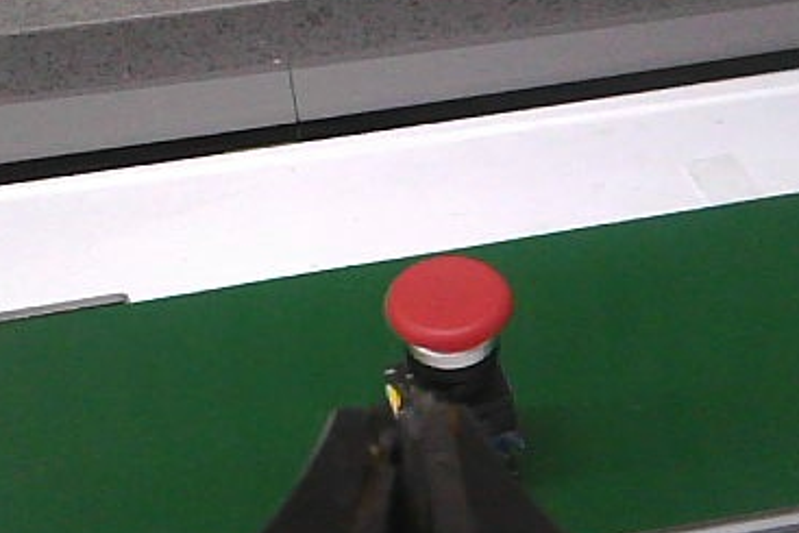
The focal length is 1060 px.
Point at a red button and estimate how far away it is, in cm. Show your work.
Location: (447, 303)
Edges: (386, 303), (512, 303)
Size in the image = 512 - 386 = 126 px
True size ≈ 3.9 cm
Distance from the camera = focal length × true size / size in the image = 1060 × 3.9 / 126 = 32.8 cm
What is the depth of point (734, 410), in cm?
37.2
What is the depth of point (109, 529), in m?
0.35
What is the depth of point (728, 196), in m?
0.57
